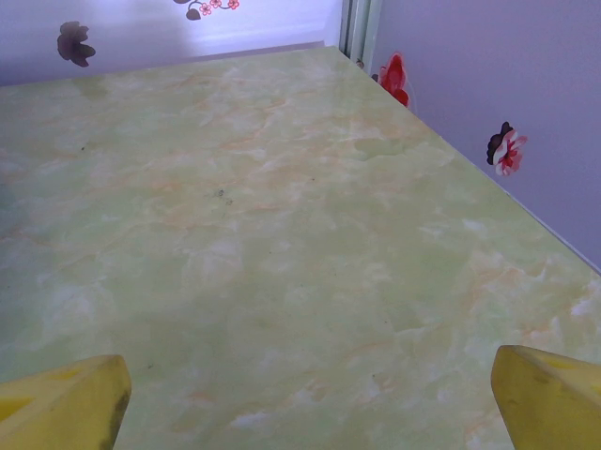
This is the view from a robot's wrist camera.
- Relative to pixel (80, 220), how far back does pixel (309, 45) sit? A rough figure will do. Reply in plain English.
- The gap is 23 cm.
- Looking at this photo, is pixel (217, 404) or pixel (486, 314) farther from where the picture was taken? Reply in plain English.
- Pixel (486, 314) is more distant.
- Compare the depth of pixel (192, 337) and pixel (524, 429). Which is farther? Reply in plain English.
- I'd go with pixel (192, 337).
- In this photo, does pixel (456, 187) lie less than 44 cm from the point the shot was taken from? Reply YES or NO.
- YES
